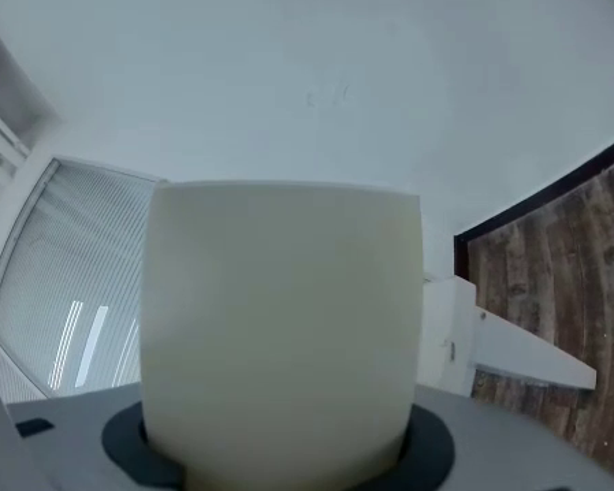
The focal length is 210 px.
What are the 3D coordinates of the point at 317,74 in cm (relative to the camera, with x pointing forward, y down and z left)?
(50.3, -47.9, -4.7)

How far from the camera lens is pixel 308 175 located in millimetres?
791

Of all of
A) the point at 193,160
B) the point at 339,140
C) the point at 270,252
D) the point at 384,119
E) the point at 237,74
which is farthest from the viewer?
the point at 193,160

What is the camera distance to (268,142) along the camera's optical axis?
2.221 ft

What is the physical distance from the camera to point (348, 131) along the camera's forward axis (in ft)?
2.094

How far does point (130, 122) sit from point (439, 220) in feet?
4.499

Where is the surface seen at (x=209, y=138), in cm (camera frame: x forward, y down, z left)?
(66.2, -39.9, 34.0)

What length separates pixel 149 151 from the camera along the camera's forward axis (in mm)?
695

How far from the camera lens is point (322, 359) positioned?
50 mm

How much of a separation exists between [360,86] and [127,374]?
1.209 meters

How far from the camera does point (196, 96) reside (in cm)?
53.8

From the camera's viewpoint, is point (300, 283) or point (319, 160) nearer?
point (300, 283)

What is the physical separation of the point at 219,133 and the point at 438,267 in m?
1.045

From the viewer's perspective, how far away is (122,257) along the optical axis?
2.006 ft

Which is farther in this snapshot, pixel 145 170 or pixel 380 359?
pixel 145 170

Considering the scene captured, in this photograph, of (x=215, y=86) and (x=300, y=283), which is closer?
(x=300, y=283)

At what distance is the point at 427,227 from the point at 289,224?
1.033 metres

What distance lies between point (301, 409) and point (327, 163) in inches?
30.29

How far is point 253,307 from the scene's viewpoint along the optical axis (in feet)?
0.162

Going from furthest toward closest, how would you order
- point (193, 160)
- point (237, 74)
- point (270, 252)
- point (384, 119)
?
1. point (193, 160)
2. point (384, 119)
3. point (237, 74)
4. point (270, 252)

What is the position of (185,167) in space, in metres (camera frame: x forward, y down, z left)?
(0.769, -0.347, 0.509)

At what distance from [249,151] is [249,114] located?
0.462 feet

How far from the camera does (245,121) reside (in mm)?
615
